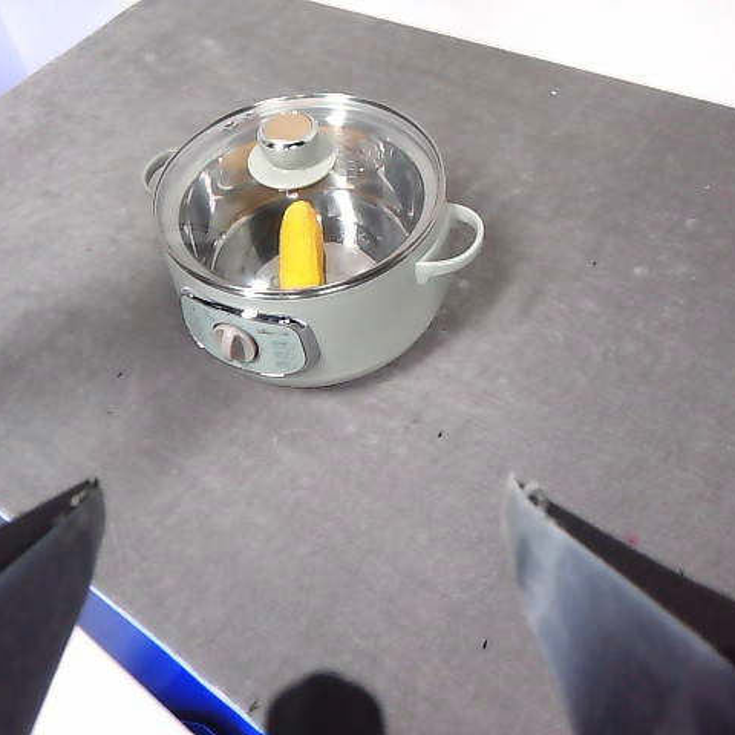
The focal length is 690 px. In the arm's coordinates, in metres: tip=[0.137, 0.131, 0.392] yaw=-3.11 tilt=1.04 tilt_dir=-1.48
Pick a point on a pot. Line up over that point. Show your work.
Pot: pixel (230, 305)
Spot straight below the gripper: below the picture
Offset right in the picture: about -0.086 m
Offset up in the picture: about 0.290 m
Picture right, in the arm's axes = (cos(yaw), sin(yaw)) = (cos(-3.11), sin(-3.11)) = (-1.000, -0.032)
Picture up, in the arm's axes = (-sin(yaw), cos(yaw)) = (0.032, -1.000)
Move = offset right * picture right + offset up * picture up = -0.086 * (-1.000, -0.032) + 0.290 * (0.032, -1.000) = (0.095, -0.287) m
Goal = tip + move = (0.137, 0.131) + (0.095, -0.287) = (0.232, -0.156) m
Distance to move = sqrt(0.095^2 + (-0.287)^2) = 0.302 m
Lined up already (within 0.02 m)? 0.302 >= 0.02, so no
